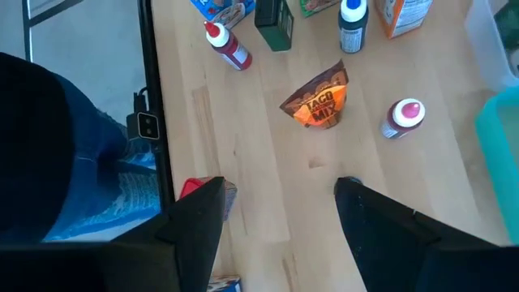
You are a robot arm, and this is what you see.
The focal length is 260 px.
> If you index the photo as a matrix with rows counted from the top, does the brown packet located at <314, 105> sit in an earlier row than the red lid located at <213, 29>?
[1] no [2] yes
[1]
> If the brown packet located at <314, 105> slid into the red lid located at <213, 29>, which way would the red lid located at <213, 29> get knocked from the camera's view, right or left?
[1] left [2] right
[1]
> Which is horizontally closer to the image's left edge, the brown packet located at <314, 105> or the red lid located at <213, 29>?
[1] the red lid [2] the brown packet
[1]
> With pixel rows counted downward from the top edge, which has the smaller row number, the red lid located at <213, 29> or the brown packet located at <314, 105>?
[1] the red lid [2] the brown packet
[1]
